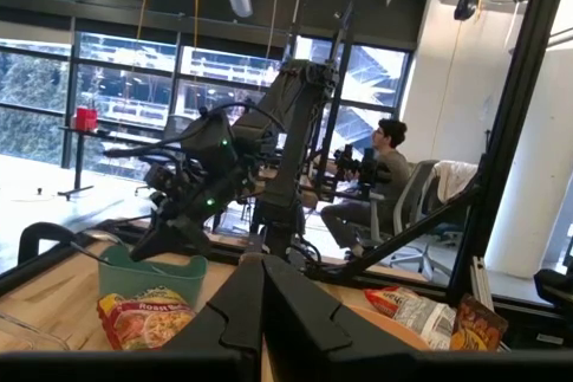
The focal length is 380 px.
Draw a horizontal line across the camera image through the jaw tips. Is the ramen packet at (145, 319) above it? no
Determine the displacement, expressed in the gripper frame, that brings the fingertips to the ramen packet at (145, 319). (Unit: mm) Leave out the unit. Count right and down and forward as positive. -104, 203, 255
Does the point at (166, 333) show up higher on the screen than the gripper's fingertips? no
